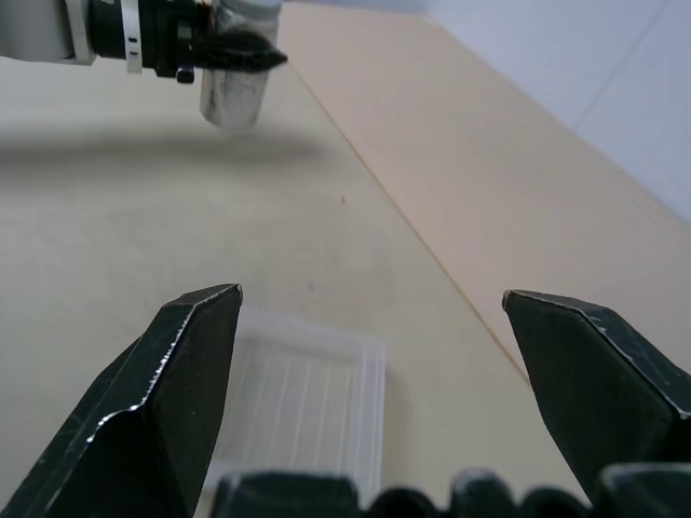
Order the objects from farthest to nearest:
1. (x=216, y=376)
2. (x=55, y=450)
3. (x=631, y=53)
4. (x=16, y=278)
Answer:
(x=631, y=53), (x=16, y=278), (x=216, y=376), (x=55, y=450)

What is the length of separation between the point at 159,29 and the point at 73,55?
0.06 m

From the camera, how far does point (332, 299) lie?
297 mm

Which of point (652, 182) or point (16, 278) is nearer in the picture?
point (16, 278)

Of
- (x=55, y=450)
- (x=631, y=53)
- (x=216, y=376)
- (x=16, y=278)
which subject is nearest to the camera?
(x=55, y=450)

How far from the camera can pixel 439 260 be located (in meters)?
0.36

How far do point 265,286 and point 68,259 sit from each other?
4.85 inches

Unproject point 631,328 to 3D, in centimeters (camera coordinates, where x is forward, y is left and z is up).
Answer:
(7.1, -4.9, -1.2)

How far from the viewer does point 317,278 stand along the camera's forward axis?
307mm

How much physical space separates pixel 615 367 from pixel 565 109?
669mm

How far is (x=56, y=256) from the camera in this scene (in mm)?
263

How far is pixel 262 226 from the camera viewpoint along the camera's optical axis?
32.9 centimetres

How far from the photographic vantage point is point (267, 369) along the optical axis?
0.25 metres

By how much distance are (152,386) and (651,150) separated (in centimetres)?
65.3

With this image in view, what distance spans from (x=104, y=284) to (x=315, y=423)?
0.15 metres

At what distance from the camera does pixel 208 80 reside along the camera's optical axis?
13.63 inches

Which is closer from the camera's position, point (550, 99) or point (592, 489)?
point (592, 489)

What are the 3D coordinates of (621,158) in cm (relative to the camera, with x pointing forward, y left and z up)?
(56.5, -37.9, 13.7)

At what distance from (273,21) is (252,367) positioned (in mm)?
260

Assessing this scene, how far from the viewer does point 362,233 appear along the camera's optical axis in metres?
0.36

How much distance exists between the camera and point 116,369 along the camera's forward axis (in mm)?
64

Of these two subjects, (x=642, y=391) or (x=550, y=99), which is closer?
(x=642, y=391)

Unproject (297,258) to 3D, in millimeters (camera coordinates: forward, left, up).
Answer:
(315, 31, 1)
